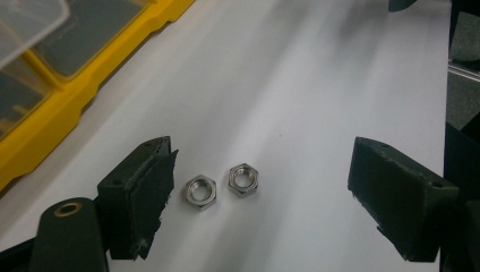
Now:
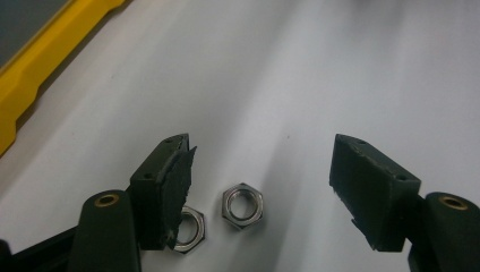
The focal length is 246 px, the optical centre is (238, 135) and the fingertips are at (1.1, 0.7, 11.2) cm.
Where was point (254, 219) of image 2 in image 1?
[251, 188]
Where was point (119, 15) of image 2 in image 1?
[157, 35]
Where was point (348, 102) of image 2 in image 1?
[328, 112]
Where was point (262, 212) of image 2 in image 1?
[257, 184]
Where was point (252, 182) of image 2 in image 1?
[252, 164]
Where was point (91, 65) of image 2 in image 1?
[135, 72]
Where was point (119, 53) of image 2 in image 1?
[156, 65]
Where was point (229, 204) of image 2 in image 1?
[234, 177]
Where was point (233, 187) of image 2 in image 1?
[237, 166]
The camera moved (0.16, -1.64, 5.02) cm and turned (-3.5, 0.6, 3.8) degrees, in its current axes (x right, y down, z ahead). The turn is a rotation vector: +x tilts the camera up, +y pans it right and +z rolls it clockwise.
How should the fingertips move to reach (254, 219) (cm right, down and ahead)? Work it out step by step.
Match in image 1: (251, 188)
Lens distortion: small
Without the rotation = (251, 188) rotated by (3.5, -0.6, -3.8) degrees = (251, 172)
Shift in y = 172 - 219 = -47 px
Pixels from centre = 172 - 135 = 37 px
Depth = (focal length * move down - pixels from centre * move ahead) / shift = (246 * (-1.64) - 37 * 5.02) / (-47) = (-403.44 - 185.74) / (-47) = -589.18 / (-47) = 12.5 cm
Right of the camera = (x - centre x) * depth / focal length = (254 - 238) * 12.5 / 246 = 0.8 cm
Down from the camera = (y - centre y) * depth / focal length = (219 - 135) * 12.5 / 246 = 4.3 cm
From the fingertips = (right, down, depth) - fingertips = (0.8, 4.3, 12.5) - (1.1, 0.7, 11.2) = (-0.3, 3.6, 1.3) cm
Between the fingers? no
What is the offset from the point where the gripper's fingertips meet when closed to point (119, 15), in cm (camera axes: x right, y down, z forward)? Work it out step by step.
Match in image 1: (157, 35)
Lens distortion: small
Without the rotation = (157, 35) rotated by (3.5, -0.6, -3.8) degrees = (145, 23)
Shift in x = 145 - 119 = 26 px
Pixels from centre = 145 - 238 = -93 px
Depth = (focal length * move right - pixels from centre * move ahead) / shift = (246 * 0.16 - (-93) * 5.02) / 26 = (39.36 - (-466.86)) / 26 = 506.22 / 26 = 19.5 cm
Right of the camera ≈ -9.6 cm
Down from the camera ≈ -9.6 cm
From the fingertips = (right, down, depth) - fingertips = (-9.6, -9.6, 19.5) - (1.1, 0.7, 11.2) = (-10.7, -10.3, 8.3) cm
Between the fingers? no
